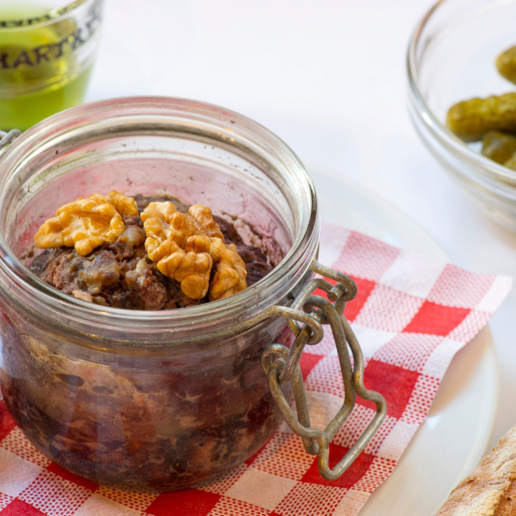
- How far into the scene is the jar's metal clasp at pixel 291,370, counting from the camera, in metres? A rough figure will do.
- 0.27 metres
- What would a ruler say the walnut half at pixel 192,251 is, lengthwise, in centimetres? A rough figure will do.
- 3 centimetres
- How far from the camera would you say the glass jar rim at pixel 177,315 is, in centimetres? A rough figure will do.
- 26 centimetres
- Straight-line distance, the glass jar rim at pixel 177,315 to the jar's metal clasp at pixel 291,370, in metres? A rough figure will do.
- 0.03 metres
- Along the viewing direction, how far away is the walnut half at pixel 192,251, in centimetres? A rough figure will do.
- 29 centimetres
